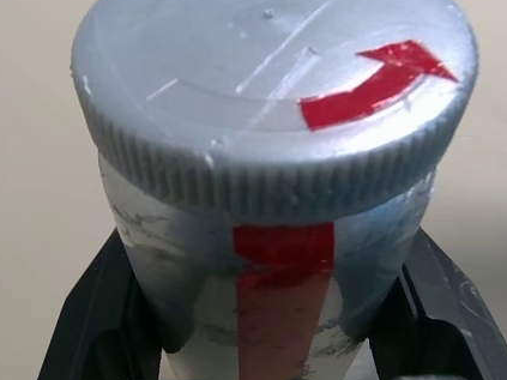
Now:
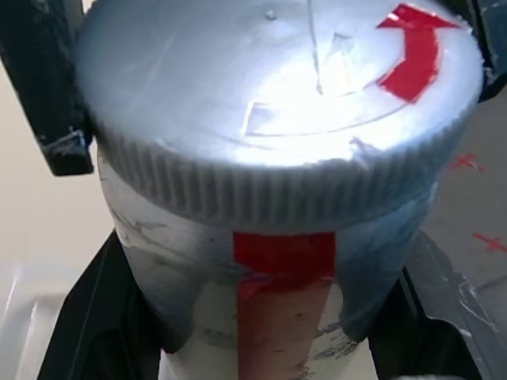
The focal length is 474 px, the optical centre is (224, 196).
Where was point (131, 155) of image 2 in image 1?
on the gripper
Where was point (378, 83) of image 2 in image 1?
moved
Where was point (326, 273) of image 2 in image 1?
on the gripper
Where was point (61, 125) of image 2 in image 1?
moved
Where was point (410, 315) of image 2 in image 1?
on the gripper
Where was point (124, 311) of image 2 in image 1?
on the gripper
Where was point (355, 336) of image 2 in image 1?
on the gripper
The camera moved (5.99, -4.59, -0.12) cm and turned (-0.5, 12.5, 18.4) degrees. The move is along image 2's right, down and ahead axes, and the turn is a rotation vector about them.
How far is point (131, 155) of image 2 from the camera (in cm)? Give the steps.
In image 1: it moves with the camera, so can't triangulate
Depth by eye ≈ 5.9 cm
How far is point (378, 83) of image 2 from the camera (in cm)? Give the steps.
In image 1: it moved, so can't triangulate
Depth by eye ≈ 5.9 cm
